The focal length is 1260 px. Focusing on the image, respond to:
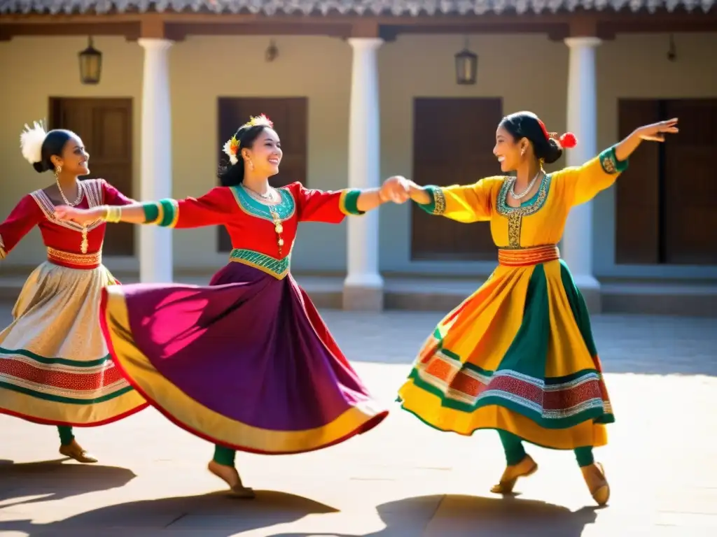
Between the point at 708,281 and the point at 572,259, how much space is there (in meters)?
2.07

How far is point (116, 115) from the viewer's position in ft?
50.7

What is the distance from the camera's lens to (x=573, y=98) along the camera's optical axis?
13320mm

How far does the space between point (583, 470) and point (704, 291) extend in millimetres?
8398

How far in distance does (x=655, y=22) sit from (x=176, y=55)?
229 inches

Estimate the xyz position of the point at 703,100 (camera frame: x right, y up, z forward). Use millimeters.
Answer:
(4067, 1986, 14891)

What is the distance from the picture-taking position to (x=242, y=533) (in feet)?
15.0

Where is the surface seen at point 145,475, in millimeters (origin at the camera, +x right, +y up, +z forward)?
(-954, -926, 5648)

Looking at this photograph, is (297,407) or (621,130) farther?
(621,130)

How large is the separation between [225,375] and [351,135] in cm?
868

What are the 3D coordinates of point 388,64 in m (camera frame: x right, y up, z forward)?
(0.37, 2.47, 15.28)

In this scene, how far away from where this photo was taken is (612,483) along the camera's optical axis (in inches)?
218

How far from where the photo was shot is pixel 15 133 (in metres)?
15.6

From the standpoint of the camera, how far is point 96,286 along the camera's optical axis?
6070 millimetres

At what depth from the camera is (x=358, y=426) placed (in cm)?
501

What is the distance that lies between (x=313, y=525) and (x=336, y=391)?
1.95ft

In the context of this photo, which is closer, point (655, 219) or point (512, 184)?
point (512, 184)

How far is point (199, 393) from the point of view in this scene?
16.4 ft

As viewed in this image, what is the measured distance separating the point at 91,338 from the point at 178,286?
94 cm

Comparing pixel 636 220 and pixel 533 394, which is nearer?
pixel 533 394

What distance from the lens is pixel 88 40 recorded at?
15242mm
